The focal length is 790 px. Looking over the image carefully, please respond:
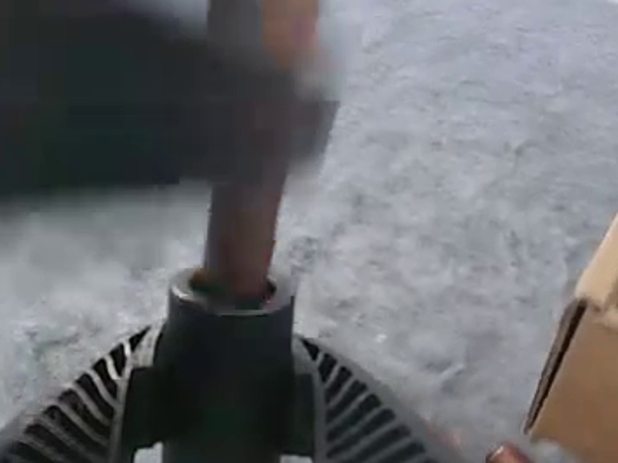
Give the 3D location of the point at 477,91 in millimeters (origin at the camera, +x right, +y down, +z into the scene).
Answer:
(73, -61, 345)

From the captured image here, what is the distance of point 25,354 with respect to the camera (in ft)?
0.650

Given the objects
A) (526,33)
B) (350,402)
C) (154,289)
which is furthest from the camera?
(526,33)

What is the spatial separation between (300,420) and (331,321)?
0.362ft

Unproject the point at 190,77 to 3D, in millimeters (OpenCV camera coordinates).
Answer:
(-13, -17, 88)

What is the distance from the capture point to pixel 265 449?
121 millimetres

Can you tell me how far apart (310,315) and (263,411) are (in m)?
0.111

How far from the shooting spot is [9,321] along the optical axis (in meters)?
0.206

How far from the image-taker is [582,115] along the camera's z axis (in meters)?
0.334

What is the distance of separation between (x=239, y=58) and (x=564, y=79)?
0.296m

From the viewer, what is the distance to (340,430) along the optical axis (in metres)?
0.104

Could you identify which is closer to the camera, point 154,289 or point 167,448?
point 167,448

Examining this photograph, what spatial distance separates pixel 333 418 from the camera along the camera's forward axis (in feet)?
0.350

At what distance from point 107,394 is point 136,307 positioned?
0.109 metres

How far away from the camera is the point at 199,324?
11.2 cm

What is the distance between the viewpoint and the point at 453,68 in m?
0.359

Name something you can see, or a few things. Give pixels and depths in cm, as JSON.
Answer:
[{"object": "sleeve", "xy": [225, 308], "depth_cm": 11.2}]

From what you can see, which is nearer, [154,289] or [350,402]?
[350,402]
